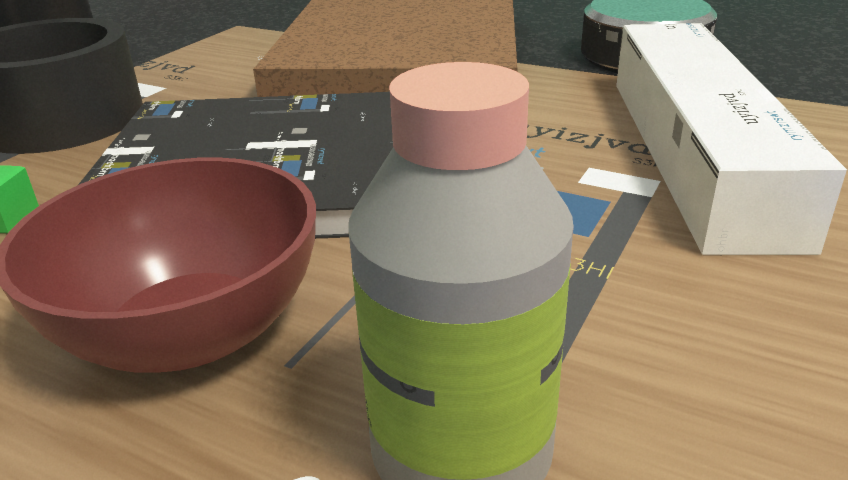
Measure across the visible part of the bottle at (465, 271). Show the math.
True span ~ 5.0 cm
Edges: (352, 271), (569, 271)
Span in pixels = 569 - 352 = 217 px
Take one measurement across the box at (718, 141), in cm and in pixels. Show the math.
True span ~ 6.4 cm
Edges: (670, 190), (769, 92)
Span in pixels = sqrt((769 - 670)**2 + (190 - 92)**2) = 139 px
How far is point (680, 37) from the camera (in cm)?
40.9
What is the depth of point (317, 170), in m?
0.337
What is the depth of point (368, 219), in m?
0.164
